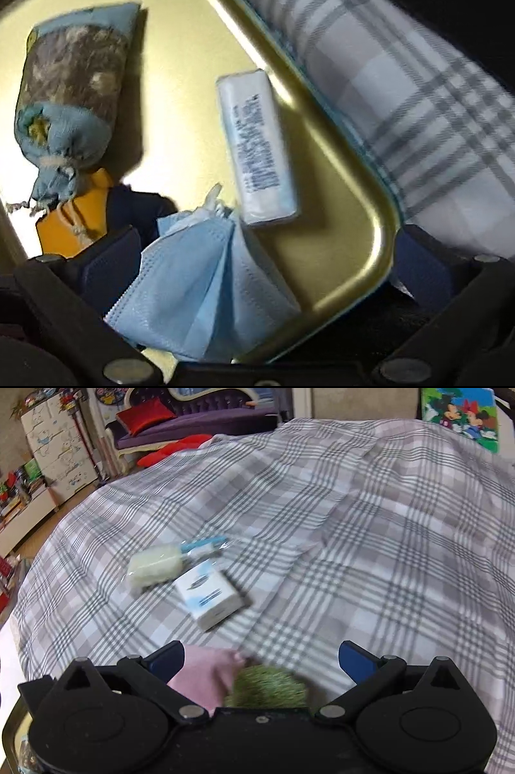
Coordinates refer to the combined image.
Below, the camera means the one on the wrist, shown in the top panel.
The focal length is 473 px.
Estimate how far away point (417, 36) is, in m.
0.208
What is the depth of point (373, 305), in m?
0.237
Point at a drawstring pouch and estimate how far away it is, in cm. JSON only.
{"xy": [76, 84], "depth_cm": 24.3}
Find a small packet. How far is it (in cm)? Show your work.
Pixel: (258, 147)
Opposite edges: (241, 73), (273, 221)
Apparent span = √((273 - 241)² + (221 - 73)²) = 151 px
Physical span ≈ 7.1 cm
Distance = focal length × physical span / apparent span = 473 × 7.1 / 151 = 22.2 cm
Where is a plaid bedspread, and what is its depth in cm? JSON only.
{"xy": [455, 153], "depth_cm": 19.7}
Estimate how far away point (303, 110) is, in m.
0.262
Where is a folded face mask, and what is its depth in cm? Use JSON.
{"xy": [202, 292], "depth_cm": 20.4}
